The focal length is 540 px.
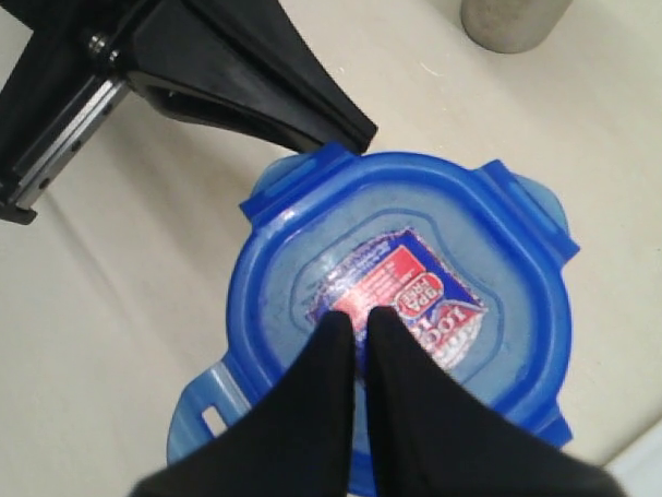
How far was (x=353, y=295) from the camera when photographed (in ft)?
0.446

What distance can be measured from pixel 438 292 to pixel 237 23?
0.293 ft

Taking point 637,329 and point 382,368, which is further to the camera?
point 637,329

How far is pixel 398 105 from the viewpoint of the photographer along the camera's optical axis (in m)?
0.338

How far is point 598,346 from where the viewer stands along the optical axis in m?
0.302

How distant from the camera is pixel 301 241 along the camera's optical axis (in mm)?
141

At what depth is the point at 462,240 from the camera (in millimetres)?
139

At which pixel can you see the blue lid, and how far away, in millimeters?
[502,299], 136 millimeters

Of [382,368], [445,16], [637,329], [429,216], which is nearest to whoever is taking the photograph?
[382,368]

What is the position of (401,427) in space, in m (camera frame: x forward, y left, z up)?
(0.070, -0.009, -0.023)

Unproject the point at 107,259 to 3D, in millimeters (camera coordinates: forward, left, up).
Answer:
(322, 132, -6)

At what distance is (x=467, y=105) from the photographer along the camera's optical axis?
0.336 m

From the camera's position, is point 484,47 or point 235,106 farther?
point 484,47

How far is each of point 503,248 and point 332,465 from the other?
0.093m

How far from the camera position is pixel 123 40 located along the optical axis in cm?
14.4

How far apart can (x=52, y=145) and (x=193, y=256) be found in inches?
6.60

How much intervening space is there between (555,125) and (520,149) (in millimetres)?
28

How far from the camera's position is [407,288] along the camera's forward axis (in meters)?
0.136

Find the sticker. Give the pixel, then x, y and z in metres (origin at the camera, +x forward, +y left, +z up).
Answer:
(425, 299), at (0.135, -0.024, -0.013)
